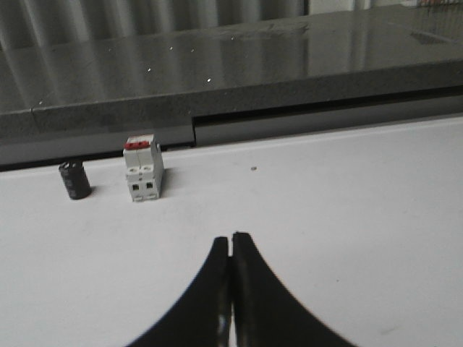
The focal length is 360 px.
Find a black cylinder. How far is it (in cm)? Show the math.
Position in the image: (71, 170)
Endpoints: (68, 160), (81, 198)
Apparent size = √((81 − 68)² + (198 − 160)²) = 40 px
True size ≈ 5.3 cm
Depth = focal length × true size ÷ apparent size = 360 × 5.3 ÷ 40 = 47.7 cm
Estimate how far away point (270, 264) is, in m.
0.344
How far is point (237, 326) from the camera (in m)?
0.096
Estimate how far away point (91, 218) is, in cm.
44.3
